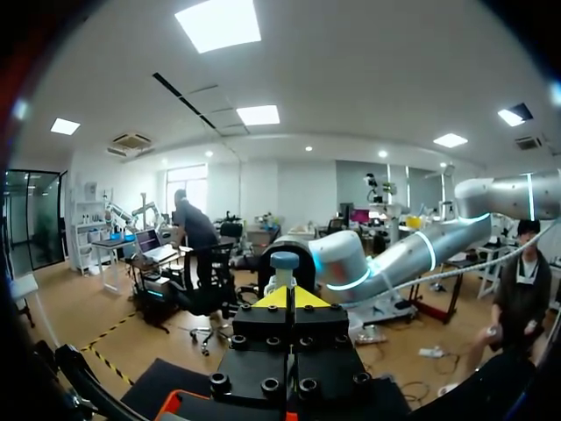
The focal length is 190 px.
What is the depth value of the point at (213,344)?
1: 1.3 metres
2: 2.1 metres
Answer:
1: 1.3 metres
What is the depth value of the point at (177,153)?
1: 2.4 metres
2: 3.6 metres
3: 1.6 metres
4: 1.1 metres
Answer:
2: 3.6 metres
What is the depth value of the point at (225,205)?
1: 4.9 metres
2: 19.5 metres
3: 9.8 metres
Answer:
1: 4.9 metres
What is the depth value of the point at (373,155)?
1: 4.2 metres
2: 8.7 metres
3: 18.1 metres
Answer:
1: 4.2 metres
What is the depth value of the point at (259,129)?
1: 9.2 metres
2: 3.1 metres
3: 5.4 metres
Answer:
2: 3.1 metres
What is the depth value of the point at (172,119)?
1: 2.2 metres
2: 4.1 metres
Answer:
1: 2.2 metres
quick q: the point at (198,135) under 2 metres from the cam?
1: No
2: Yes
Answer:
1: No
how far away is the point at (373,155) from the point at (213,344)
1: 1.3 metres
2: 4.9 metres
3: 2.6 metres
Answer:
2: 4.9 metres
